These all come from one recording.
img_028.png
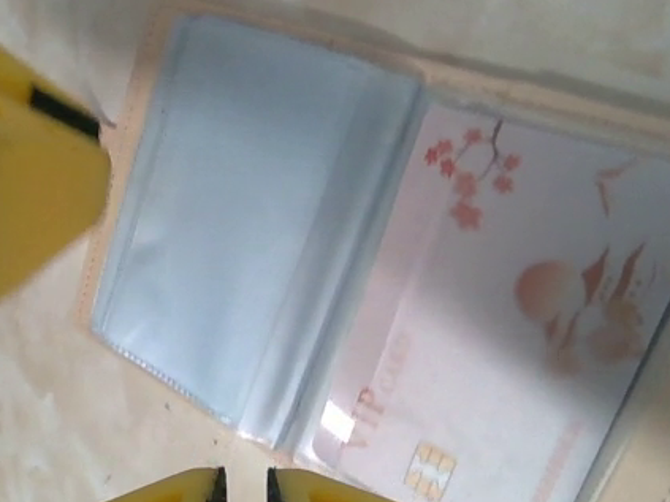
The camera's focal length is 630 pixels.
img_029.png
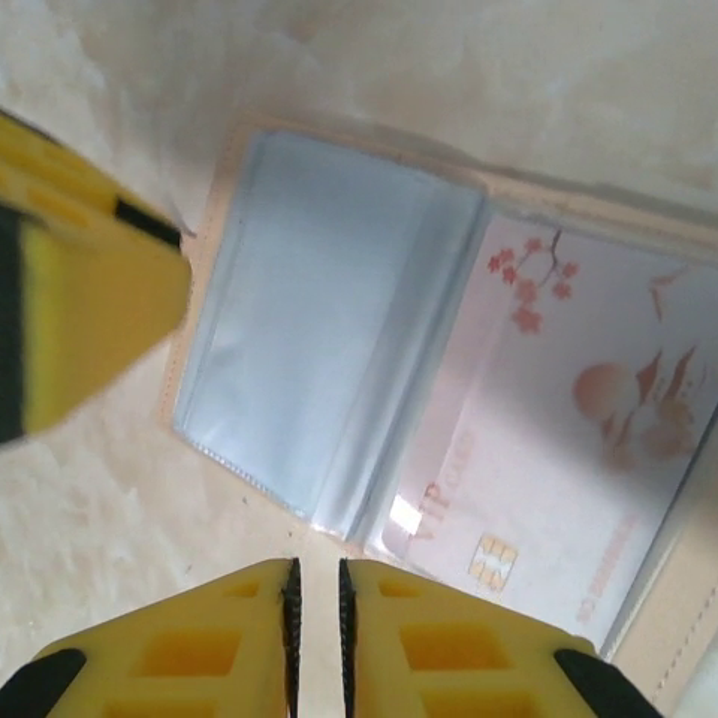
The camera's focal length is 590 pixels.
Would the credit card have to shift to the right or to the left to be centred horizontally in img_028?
Left.
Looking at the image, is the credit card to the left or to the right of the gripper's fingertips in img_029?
Right.
